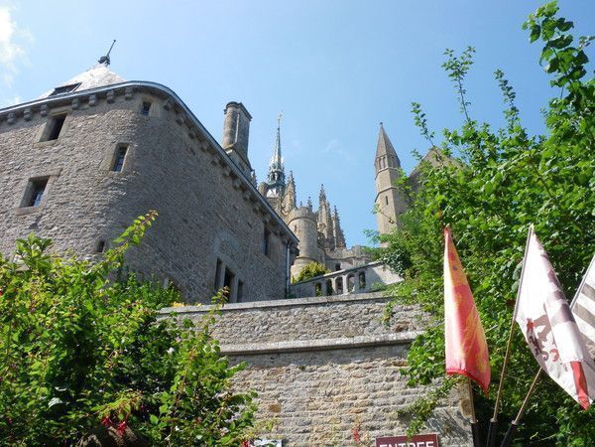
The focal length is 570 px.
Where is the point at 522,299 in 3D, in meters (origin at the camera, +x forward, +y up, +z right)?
(4.54, -0.61, 1.80)

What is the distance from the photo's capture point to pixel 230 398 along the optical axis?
5.77 metres

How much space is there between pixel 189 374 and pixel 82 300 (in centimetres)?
130

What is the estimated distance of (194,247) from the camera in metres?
14.8

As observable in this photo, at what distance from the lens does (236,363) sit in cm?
910

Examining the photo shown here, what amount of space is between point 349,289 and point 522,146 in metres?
17.8

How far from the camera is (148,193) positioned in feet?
45.5

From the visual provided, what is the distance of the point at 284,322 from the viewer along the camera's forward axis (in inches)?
382

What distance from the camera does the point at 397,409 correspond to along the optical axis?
810 centimetres

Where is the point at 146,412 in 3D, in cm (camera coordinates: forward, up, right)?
(613, -204, -164)

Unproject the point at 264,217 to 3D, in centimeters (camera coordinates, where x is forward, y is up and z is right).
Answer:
(1891, 22, -111)

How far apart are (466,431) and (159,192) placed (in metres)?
9.39

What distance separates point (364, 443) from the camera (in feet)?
25.8

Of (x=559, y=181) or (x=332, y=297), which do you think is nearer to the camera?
(x=559, y=181)

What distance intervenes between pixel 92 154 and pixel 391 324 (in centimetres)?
921

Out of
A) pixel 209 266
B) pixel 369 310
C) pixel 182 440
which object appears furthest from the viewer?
pixel 209 266

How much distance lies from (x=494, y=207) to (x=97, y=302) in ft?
15.3

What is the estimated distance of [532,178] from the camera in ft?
20.4

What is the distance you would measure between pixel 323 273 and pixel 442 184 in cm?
2111

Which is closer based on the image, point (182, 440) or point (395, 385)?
point (182, 440)

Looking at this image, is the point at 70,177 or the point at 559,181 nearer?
the point at 559,181

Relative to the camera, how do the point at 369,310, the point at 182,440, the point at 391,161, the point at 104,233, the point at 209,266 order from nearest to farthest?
1. the point at 182,440
2. the point at 369,310
3. the point at 104,233
4. the point at 209,266
5. the point at 391,161

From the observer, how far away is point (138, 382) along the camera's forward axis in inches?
248
